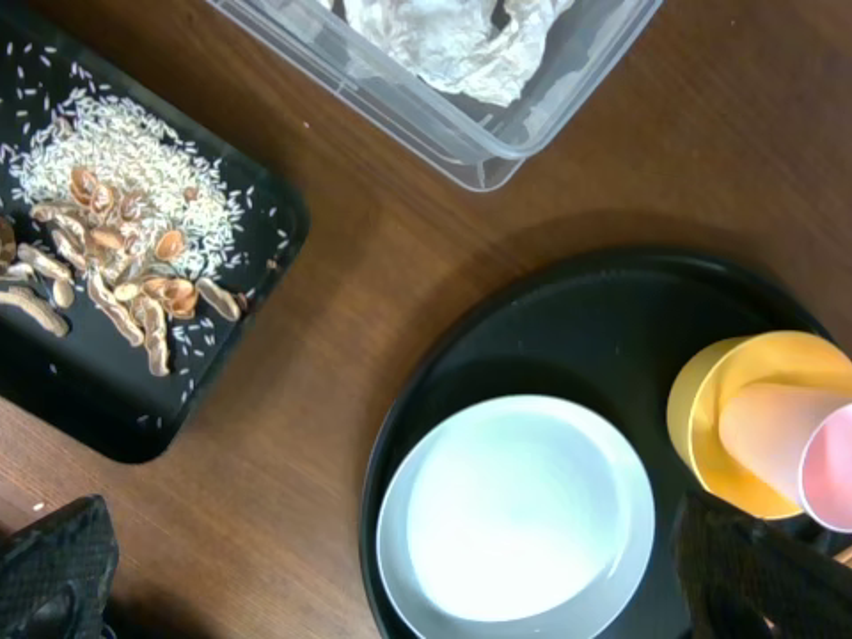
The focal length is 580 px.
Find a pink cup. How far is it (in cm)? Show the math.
Location: (829, 446)
Edges: (810, 514), (830, 391)
Apparent span = √((830 - 810)² + (514 - 391)²) = 125 px
Physical span ≈ 7.0 cm
Distance from the camera = focal length · physical span / apparent span = 580 · 7.0 / 125 = 32.5 cm
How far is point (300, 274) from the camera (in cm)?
36.3
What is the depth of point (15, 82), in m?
0.329
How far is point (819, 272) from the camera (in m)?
0.403
